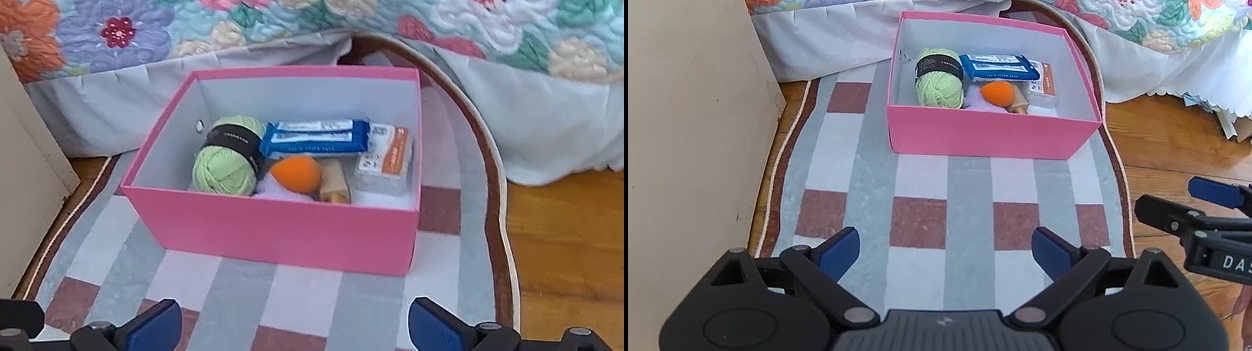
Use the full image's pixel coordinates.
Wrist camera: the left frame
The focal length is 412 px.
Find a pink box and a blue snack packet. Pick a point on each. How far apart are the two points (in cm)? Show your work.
Pink box: pixel (277, 230), depth: about 37.4 cm
Blue snack packet: pixel (315, 137), depth: about 45.4 cm
Gap in the image plane: about 10.7 cm
Depth gap = 45.4 - 37.4 = 8.0 cm
Total distance = sqrt(gap in the image plane^2 + depth gap^2) = sqrt(10.7^2 + 8.0^2) = 13.4 cm
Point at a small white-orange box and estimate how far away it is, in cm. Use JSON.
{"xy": [385, 163], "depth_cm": 44.7}
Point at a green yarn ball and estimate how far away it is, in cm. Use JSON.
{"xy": [228, 161], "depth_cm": 43.7}
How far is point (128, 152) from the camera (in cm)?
58.8
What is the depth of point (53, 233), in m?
0.51
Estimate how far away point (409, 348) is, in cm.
35.1
